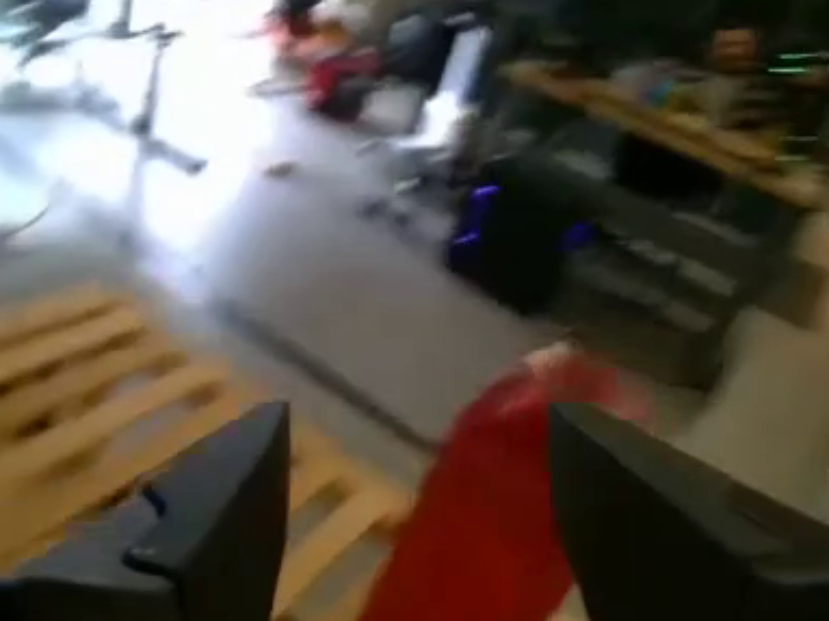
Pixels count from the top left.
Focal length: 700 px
Could you tell me how far to the left or right the red bottle at (475, 585) is from the fingers?
=> right 2.4 centimeters
How deep is the red bottle at (475, 585) relative to the fingertips, in the gripper's pointing direction?
=> approximately 6.5 centimeters
Estimate the vertical offset, in the gripper's frame, from the end-effector axis to the red bottle at (475, 585).
=> down 9.0 centimeters
